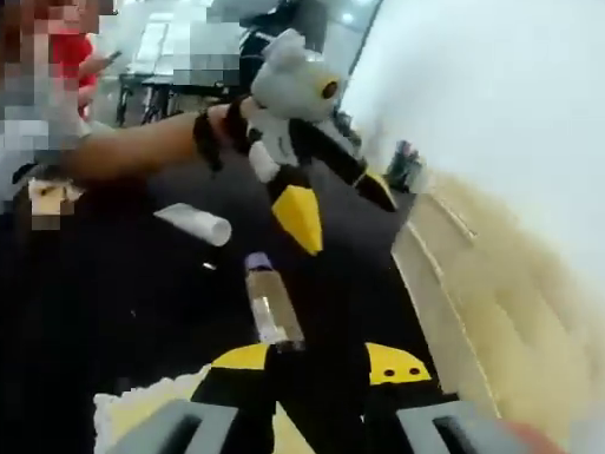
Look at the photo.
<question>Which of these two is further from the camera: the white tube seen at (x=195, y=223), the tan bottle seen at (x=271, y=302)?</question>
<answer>The white tube</answer>
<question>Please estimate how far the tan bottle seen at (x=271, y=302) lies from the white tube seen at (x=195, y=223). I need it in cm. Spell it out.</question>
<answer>Twelve centimetres</answer>
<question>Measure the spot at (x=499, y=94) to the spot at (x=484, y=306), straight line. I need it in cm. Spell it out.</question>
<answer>Fifty-one centimetres</answer>
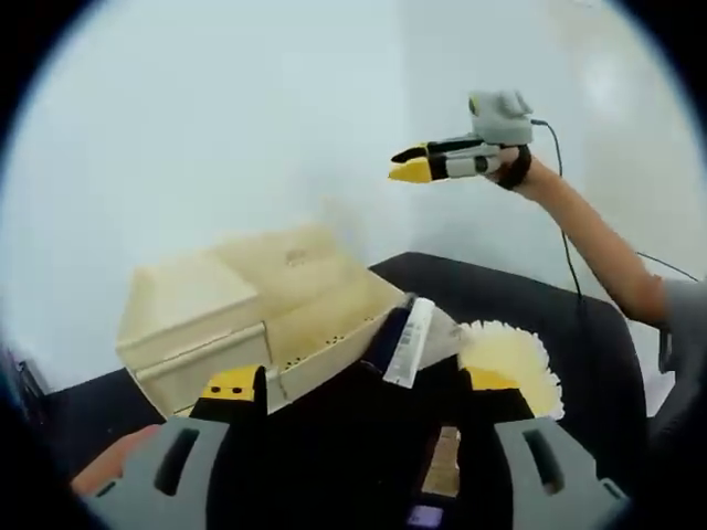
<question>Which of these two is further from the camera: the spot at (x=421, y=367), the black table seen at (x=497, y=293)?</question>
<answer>The black table seen at (x=497, y=293)</answer>
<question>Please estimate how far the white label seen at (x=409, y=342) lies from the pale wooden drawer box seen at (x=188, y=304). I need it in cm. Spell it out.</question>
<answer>Twenty-four centimetres</answer>
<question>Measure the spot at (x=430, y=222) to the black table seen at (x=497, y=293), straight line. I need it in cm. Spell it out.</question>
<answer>Thirty-two centimetres</answer>
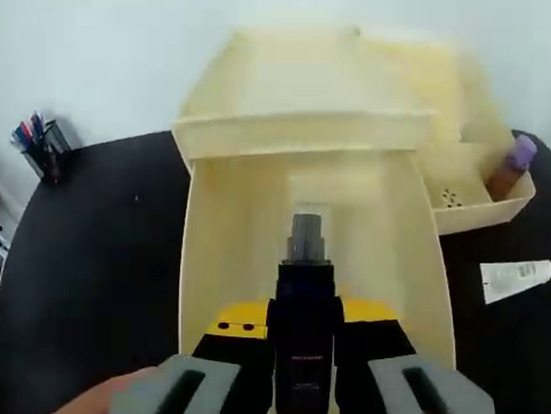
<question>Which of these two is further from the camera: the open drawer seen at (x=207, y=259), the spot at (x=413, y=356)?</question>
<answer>The open drawer seen at (x=207, y=259)</answer>
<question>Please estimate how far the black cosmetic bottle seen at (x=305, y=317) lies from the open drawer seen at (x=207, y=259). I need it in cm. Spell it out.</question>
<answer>Six centimetres</answer>
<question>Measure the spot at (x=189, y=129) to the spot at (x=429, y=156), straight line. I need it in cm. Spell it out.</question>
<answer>Twenty-two centimetres</answer>
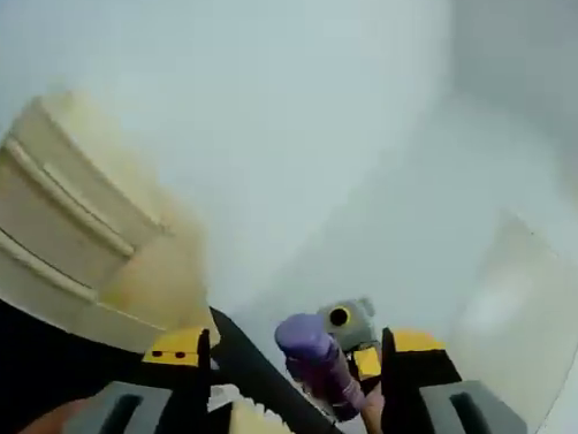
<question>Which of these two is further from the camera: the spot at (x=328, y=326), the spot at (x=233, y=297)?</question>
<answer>The spot at (x=233, y=297)</answer>
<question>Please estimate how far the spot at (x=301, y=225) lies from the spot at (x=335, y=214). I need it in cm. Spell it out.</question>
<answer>Fifteen centimetres</answer>
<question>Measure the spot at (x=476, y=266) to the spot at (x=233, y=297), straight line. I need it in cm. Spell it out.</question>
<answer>Seventy-six centimetres</answer>
